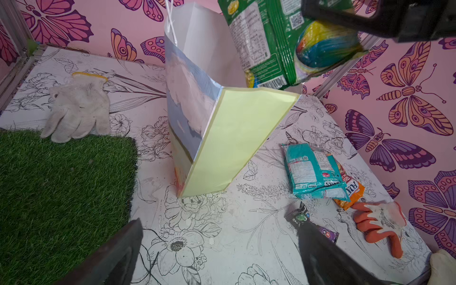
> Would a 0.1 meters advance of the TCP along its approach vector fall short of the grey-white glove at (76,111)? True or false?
true
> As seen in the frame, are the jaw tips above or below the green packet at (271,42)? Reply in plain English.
In the frame, the jaw tips are below the green packet at (271,42).
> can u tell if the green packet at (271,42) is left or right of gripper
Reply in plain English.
Relative to the end effector, the green packet at (271,42) falls on the right.
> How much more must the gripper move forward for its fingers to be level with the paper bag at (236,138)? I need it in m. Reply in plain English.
Moving straight along its axis, the tool tip reaches the level of the paper bag at (236,138) after 0.144 meters.
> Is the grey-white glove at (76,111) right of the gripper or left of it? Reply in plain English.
The lateral correction needed for the grey-white glove at (76,111) is to the left.
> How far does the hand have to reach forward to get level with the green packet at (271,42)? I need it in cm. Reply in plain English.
The approach-axis offset between the TCP and the green packet at (271,42) is 15.1 centimeters.
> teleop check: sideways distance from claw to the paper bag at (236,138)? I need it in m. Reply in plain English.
Taken left-right from the claw, the paper bag at (236,138) is located 0.028 meters to the right.
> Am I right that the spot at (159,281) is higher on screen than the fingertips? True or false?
False.
